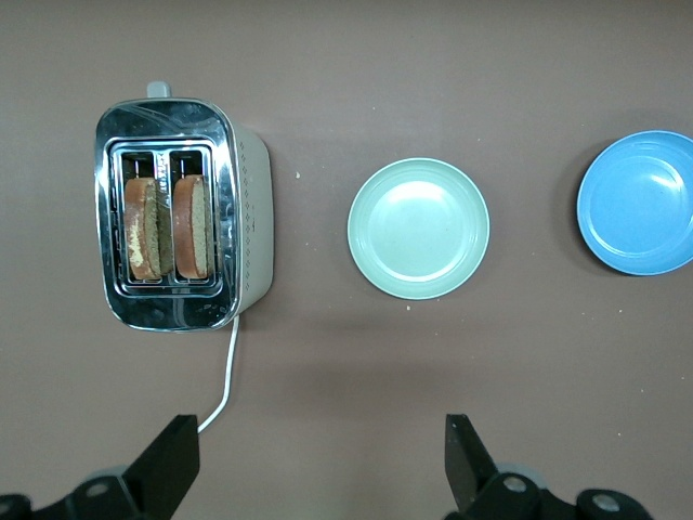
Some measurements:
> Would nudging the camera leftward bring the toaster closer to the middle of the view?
yes
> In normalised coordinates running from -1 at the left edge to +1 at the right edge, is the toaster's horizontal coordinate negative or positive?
negative
